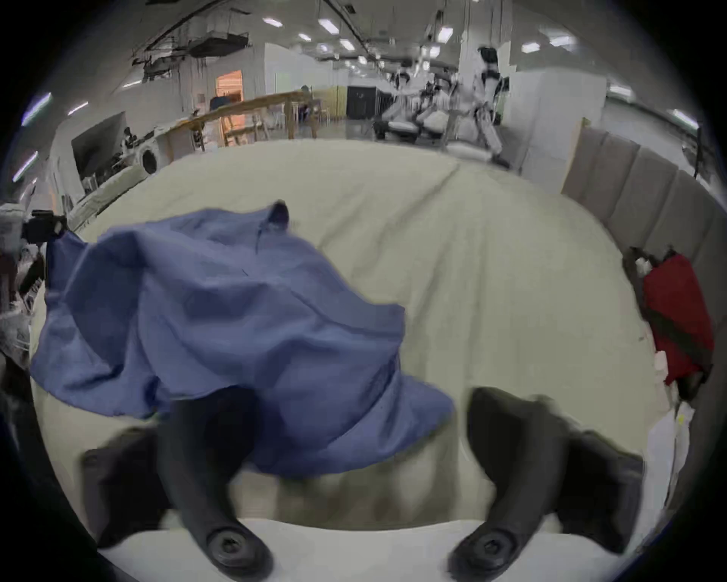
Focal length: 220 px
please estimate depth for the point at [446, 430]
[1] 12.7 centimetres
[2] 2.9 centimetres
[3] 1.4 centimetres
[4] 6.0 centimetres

[1]

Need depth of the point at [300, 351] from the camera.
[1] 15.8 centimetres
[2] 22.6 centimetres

[1]

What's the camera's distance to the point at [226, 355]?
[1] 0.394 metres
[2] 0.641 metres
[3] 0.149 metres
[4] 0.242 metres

[3]

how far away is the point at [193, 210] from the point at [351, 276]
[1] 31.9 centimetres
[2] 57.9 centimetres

[1]

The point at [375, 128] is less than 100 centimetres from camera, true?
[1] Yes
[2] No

[2]

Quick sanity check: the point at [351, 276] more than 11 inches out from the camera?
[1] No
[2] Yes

[1]

